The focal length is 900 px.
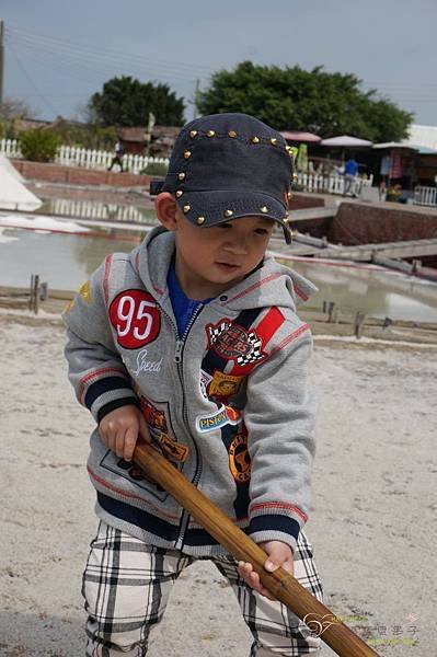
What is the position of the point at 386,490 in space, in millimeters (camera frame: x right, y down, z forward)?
(632, 609, 3383)

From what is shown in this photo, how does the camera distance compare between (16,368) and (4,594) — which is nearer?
(4,594)

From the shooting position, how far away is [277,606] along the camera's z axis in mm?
1666

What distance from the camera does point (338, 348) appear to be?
5.72m

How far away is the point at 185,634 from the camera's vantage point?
228 cm

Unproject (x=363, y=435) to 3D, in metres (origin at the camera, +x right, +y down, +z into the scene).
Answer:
(0.65, 0.48, 4.00)

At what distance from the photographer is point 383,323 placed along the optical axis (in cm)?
673

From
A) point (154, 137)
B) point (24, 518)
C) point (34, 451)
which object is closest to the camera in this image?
point (24, 518)

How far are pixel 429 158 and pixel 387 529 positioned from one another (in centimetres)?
3284

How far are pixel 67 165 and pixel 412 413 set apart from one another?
25.6 meters

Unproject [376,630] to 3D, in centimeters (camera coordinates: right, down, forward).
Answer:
(42, 79, 236)

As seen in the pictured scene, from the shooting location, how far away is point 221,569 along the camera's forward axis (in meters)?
1.78

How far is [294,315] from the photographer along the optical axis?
69.7 inches

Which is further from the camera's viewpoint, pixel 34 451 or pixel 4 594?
pixel 34 451

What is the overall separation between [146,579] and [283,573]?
32 centimetres

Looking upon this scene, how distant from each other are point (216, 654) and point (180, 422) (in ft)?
2.57

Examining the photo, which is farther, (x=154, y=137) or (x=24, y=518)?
(x=154, y=137)

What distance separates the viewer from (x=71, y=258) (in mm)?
9859

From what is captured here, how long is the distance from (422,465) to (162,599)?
2152 mm

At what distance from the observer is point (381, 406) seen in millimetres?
4477

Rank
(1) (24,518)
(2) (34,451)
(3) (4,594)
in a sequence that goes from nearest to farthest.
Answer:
1. (3) (4,594)
2. (1) (24,518)
3. (2) (34,451)

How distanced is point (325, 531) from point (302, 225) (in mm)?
15960

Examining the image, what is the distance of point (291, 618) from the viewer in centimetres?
166
